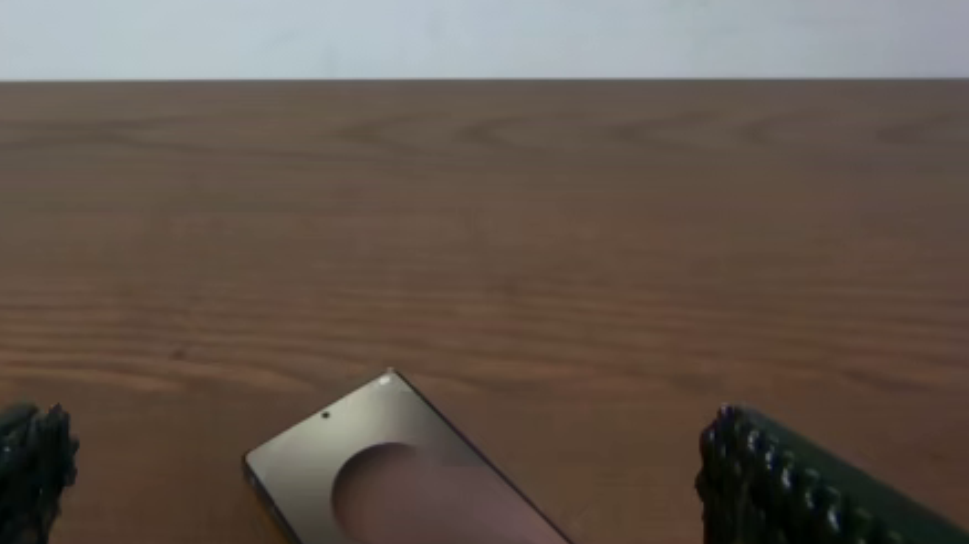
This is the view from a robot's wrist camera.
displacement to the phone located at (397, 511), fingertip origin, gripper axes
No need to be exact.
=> 0 centimetres right, then 15 centimetres down, then 11 centimetres forward
